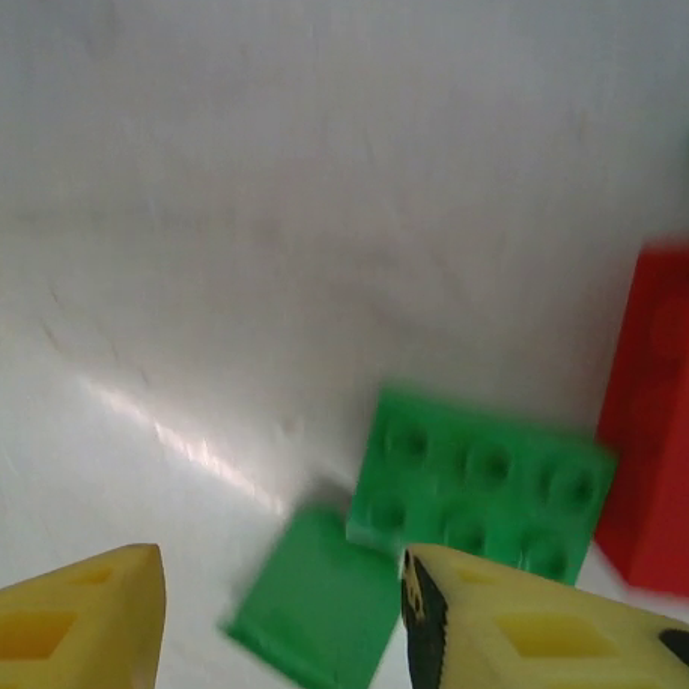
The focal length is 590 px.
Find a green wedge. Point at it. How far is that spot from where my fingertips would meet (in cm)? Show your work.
Where the fingertips would meet: at (282, 575), depth ≈ 9.3 cm
Green wedge: at (318, 599), depth ≈ 13.2 cm
Ahead = object depth − fingertip depth = 13.2 − 9.3 = 3.9 cm
Right of the fingertips ≈ 0.9 cm
Down from the fingertips ≈ 2.0 cm
Straight-line distance = √(ahead² + right² + down²) = √(3.9² + 0.9² + 2.0²) = 4.5 cm
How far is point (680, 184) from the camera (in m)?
0.121
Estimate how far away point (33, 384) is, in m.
0.159
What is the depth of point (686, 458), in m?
0.099
